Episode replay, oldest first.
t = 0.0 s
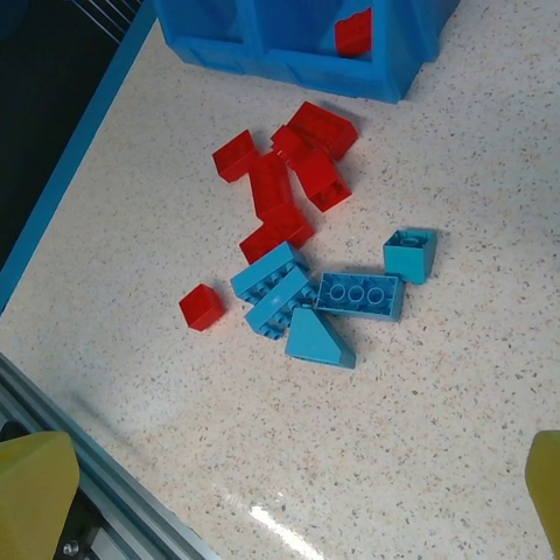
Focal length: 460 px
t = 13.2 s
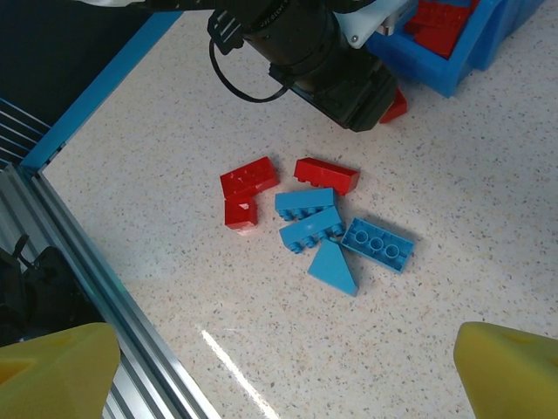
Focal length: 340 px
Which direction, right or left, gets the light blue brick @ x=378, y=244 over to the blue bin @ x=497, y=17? right
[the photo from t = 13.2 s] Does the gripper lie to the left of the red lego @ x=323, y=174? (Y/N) Y.
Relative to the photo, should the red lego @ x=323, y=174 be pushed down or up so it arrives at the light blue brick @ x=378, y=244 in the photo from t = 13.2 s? down
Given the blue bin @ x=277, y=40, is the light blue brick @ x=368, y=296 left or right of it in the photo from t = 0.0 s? right
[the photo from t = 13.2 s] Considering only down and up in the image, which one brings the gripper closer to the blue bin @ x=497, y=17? up
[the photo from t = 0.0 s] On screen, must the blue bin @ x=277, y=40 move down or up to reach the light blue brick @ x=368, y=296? down
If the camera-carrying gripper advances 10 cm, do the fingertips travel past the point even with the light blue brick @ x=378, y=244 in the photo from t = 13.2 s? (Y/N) N.
